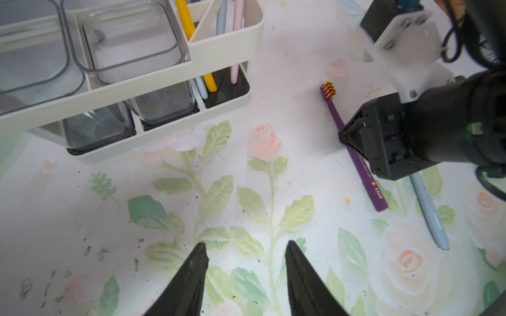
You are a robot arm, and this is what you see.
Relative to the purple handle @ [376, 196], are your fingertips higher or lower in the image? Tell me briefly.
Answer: The fingertips are lower in the image.
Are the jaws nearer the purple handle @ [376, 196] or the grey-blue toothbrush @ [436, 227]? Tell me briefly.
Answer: The purple handle is the nearer one.
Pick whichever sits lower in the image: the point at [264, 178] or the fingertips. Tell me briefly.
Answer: The fingertips are lower in the image.
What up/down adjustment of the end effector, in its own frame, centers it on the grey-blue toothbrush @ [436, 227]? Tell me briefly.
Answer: You'd move 9.2 cm down.
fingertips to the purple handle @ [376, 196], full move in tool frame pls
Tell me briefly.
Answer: Shift 16.7 cm right, 6.3 cm down and 11.8 cm forward.
